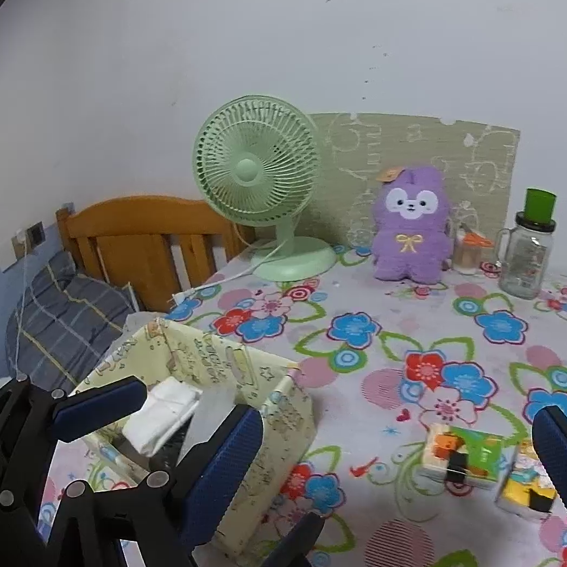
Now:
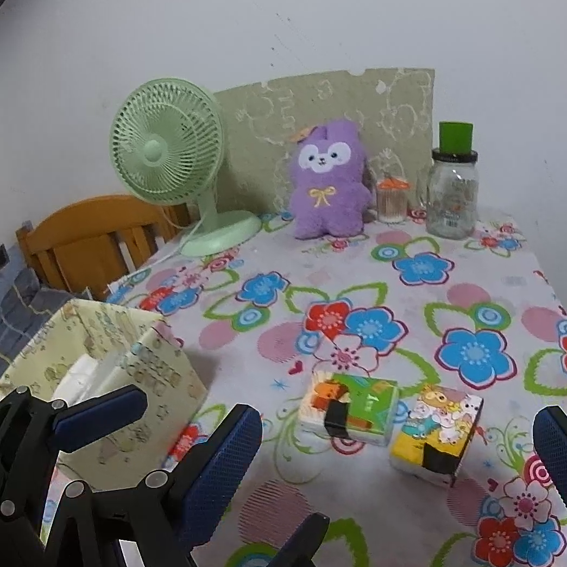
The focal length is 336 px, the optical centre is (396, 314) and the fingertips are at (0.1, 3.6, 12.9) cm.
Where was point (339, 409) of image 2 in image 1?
[459, 459]
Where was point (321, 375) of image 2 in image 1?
[440, 428]
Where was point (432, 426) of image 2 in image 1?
[533, 475]
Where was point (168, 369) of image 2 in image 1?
[296, 414]
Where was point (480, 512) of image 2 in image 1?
[562, 542]
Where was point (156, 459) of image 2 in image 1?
[271, 496]
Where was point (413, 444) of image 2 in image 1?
[520, 489]
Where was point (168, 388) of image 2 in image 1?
[293, 432]
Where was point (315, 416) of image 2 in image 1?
[438, 464]
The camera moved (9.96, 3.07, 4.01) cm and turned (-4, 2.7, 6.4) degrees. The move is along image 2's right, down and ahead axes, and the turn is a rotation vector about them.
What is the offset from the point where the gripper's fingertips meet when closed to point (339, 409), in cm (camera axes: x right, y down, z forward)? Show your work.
Match in image 1: (459, 459)
Lens distortion: too large to triangulate
Estimated depth ≈ 24.7 cm
Right of the camera ≈ -4.4 cm
Down from the camera ≈ 7.3 cm
Offset = (right, down, depth) - fingertips = (-4.4, 7.3, 24.7) - (0.1, 3.6, 12.9) = (-4.5, 3.7, 11.8) cm
If I closed now, would that point be between the fingertips? no
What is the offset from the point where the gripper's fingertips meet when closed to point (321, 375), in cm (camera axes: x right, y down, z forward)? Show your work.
Match in image 1: (440, 428)
Lens distortion: small
Corrected for the turn = (440, 428) rotated by (4, -2.7, -6.4) degrees = (434, 397)
Disparity in x = 434 - 321 = 113 px
Pixels from centre = 434 - 396 = 38 px
Depth = (focal length * move right - pixels from centre * move ahead) / disparity = (336 * 9.96 - 38 * 4.01) / 113 = (3346.56 - 152.38) / 113 = 3194.18 / 113 = 28.3 cm
Right of the camera ≈ -6.5 cm
Down from the camera ≈ 5.3 cm
Offset = (right, down, depth) - fingertips = (-6.5, 5.3, 28.3) - (0.1, 3.6, 12.9) = (-6.6, 1.7, 15.4) cm
If I closed now, would that point be between the fingertips? no
